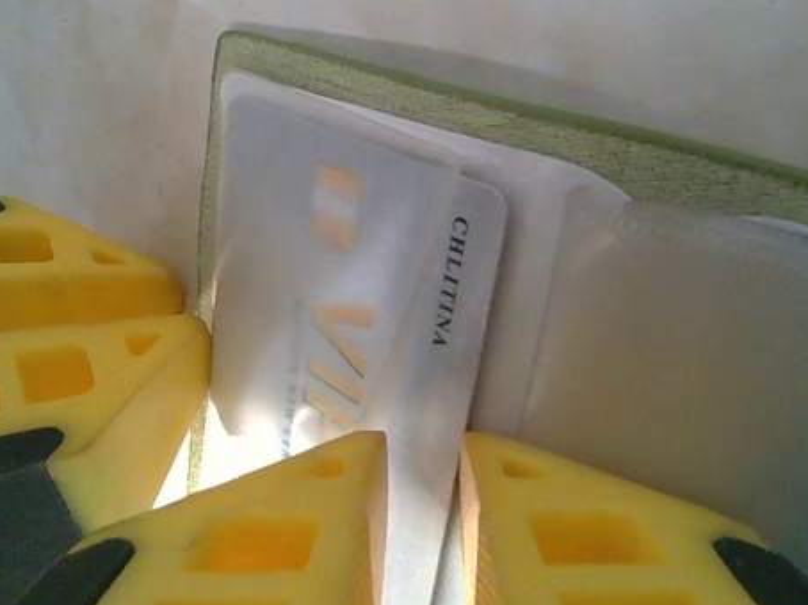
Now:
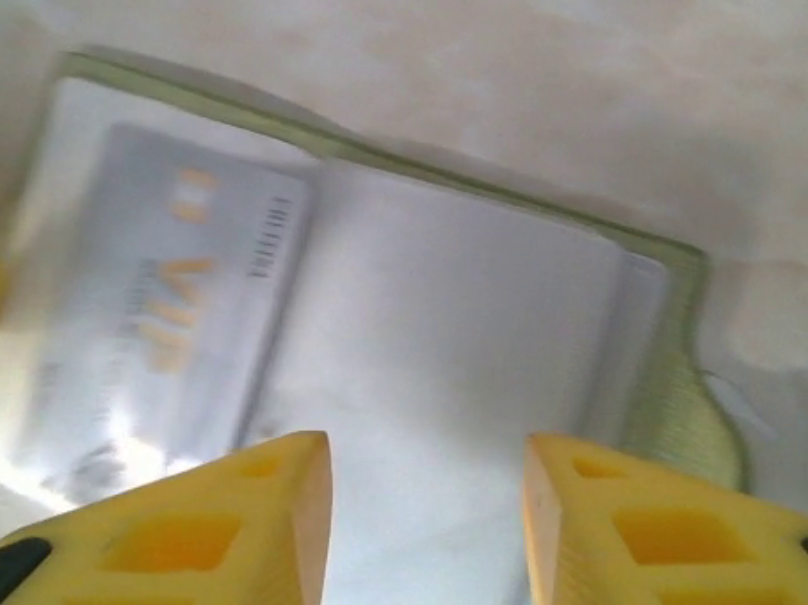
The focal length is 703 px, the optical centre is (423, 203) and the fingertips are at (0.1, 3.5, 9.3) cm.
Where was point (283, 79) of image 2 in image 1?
[531, 26]
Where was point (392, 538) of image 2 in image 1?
out of view
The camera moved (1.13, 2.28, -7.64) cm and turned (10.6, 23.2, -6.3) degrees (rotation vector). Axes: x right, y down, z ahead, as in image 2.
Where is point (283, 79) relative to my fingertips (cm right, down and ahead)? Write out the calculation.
Match in image 1: (531, 26)
Lens distortion: small
Corrected for the turn = (531, 26) rotated by (-10.6, -23.2, 6.3) degrees = (254, 156)
Shift in y = 156 - 79 = 77 px
Pixels from centre = 156 - 203 = -47 px
Depth = (focal length * move down - pixels from centre * move ahead) / shift = (703 * 2.28 - (-47) * (-7.64)) / 77 = (1602.84 - 359.08) / 77 = 1243.76 / 77 = 16.2 cm
Right of the camera = (x - centre x) * depth / focal length = (283 - 423) * 16.2 / 703 = -3.2 cm
Down from the camera = (y - centre y) * depth / focal length = (79 - 203) * 16.2 / 703 = -2.9 cm
From the fingertips = (right, down, depth) - fingertips = (-3.2, -2.9, 16.2) - (0.1, 3.5, 9.3) = (-3.3, -6.4, 6.9) cm
Between the fingers? no
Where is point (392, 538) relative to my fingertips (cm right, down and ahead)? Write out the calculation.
Match in image 1: out of view, so can't triangulate
Depth by eye ≈ 14.0 cm
Right of the camera = (x - centre x) * depth / focal length = (392 - 423) * 14.0 / 703 = -0.6 cm
Down from the camera = (y - centre y) * depth / focal length = (538 - 203) * 14.0 / 703 = 6.7 cm
From the fingertips = (right, down, depth) - fingertips = (-0.6, 6.7, 14.0) - (0.1, 3.5, 9.3) = (-0.7, 3.2, 4.7) cm
Between the fingers? no
